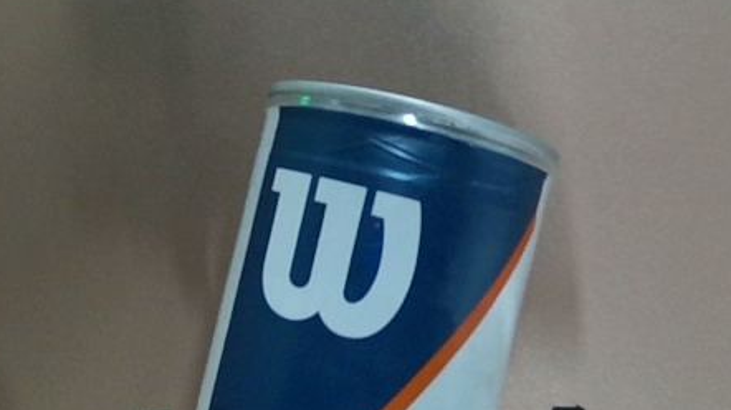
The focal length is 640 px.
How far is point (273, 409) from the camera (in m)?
0.133
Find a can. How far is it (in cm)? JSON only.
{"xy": [379, 273], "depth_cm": 13.3}
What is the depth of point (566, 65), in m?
0.207
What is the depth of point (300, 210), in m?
0.137
